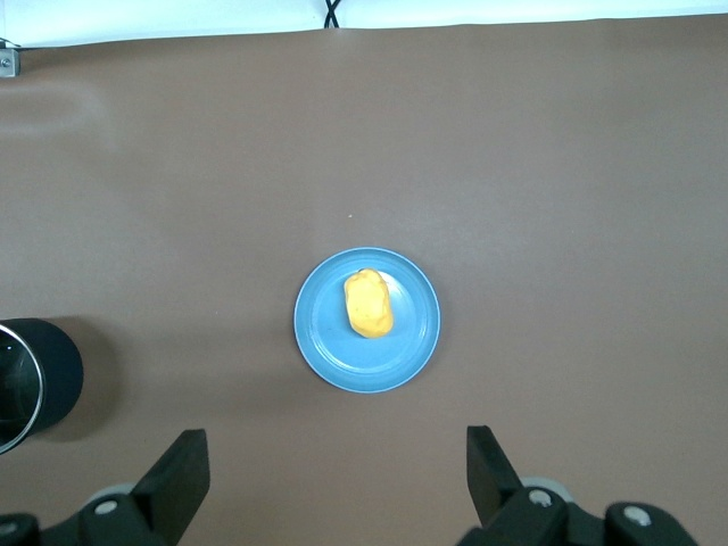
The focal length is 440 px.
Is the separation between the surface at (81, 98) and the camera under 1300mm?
yes
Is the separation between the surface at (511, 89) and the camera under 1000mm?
yes
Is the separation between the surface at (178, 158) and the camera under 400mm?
no
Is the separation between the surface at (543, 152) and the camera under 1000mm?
yes
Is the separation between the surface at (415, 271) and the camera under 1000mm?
yes
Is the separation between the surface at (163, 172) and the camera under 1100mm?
yes
